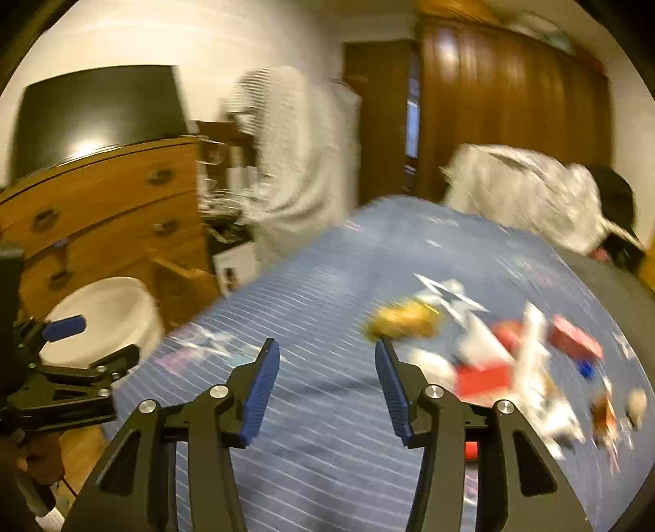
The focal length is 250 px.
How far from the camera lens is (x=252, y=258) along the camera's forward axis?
3.764ft

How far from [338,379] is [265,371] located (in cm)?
16.8

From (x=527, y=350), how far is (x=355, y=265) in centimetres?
35.5

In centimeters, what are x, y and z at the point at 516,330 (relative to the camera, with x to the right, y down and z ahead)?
(25.1, 6.8, 25.7)

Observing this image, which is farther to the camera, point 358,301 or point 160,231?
point 160,231

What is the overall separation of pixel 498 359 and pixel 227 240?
105.7 centimetres

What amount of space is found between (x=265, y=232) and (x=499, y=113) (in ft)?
6.537

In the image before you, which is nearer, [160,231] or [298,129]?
[160,231]

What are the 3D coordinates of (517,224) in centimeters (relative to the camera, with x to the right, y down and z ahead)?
(117.0, -33.1, 117.9)

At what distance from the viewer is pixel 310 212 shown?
4.588 ft

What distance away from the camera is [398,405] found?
3.03 inches

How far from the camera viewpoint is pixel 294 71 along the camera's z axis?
1.148 metres

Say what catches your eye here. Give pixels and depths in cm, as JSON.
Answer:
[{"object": "crumpled yellow wrapper", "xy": [403, 321], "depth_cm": 30.6}]

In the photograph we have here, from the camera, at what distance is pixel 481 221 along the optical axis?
97.9 centimetres

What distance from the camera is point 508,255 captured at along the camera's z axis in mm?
633

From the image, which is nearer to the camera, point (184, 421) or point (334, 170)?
point (184, 421)

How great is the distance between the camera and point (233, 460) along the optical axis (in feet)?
0.511

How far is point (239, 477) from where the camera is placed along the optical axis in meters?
0.143
